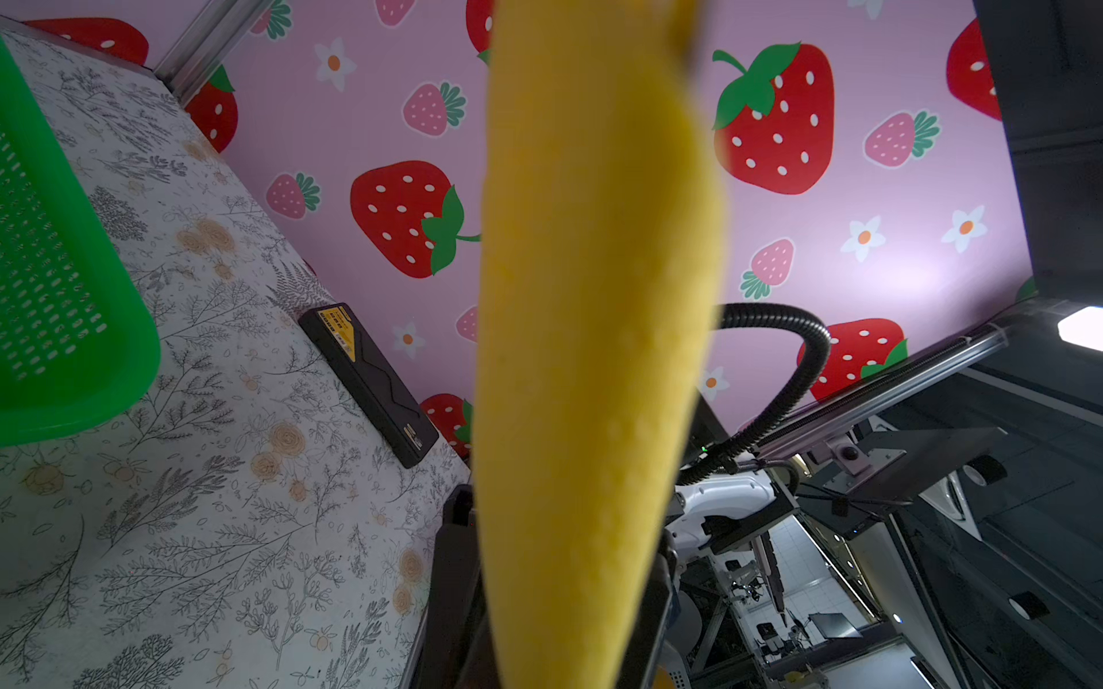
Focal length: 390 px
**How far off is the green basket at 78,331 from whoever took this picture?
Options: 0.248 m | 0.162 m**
0.248 m

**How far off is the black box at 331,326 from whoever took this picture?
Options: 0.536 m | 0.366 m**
0.536 m

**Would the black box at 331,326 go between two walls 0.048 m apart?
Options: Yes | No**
No

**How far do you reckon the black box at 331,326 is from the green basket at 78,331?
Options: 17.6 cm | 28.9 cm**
28.9 cm

